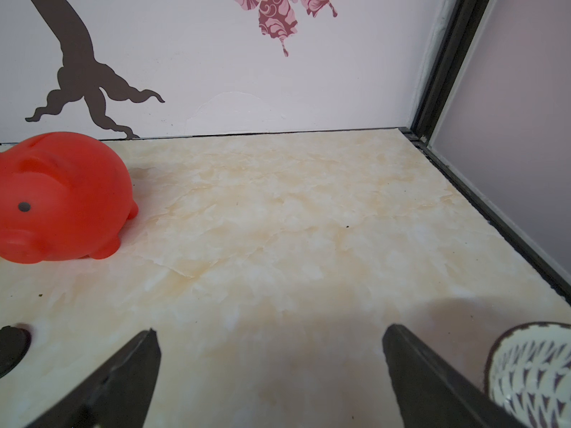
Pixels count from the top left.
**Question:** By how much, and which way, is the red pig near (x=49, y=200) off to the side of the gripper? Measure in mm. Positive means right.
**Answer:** -177

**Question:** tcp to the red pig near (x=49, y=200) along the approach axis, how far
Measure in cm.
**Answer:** 11

